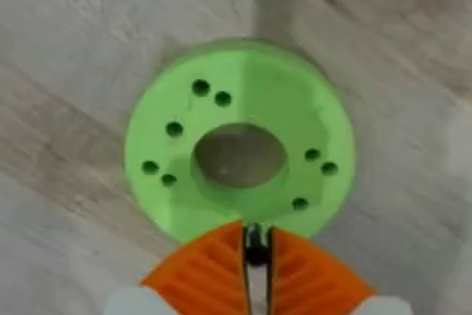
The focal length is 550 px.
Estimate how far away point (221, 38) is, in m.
0.202
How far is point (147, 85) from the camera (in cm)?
21.2
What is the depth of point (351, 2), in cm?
19.4
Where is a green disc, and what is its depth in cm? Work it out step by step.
Location: (239, 82)
Opposite edges: (126, 145), (351, 134)
Span in pixels = sqrt((351 - 126)^2 + (145 - 134)^2) = 225 px
Actual span: about 8.4 cm
Distance from the camera = focal length * actual span / span in pixels = 550 * 8.4 / 225 = 20.5 cm
